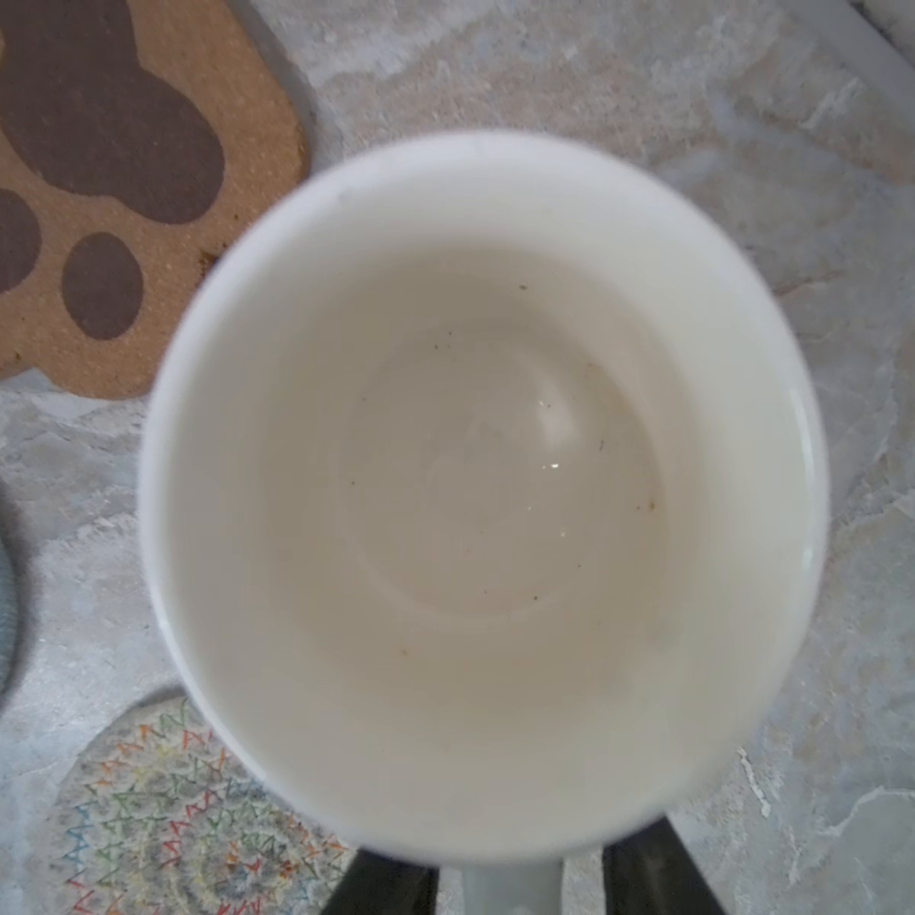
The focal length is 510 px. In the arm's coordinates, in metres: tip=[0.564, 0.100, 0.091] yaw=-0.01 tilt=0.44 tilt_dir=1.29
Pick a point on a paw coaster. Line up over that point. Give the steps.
Paw coaster: at (42, 181)
Spot straight below the gripper: (478, 656)
Offset right in the picture ≈ -0.109 m
Offset up in the picture ≈ 0.123 m
Picture right, in the arm's axes = (cos(yaw), sin(yaw)) = (cos(-0.01), sin(-0.01)) = (1.000, -0.010)
Picture up, in the arm's axes = (-sin(yaw), cos(yaw)) = (0.010, 1.000)
Move = offset right × picture right + offset up × picture up = -0.109 × (1.000, -0.010) + 0.123 × (0.010, 1.000) = (-0.108, 0.124) m
Target = tip + move = (0.564, 0.100) + (-0.108, 0.124) = (0.456, 0.224) m
Length of the move = √((-0.108)² + 0.124²) = 0.164 m
Lined up before the move (within 0.02 m)? 0.164 ≥ 0.02, so no
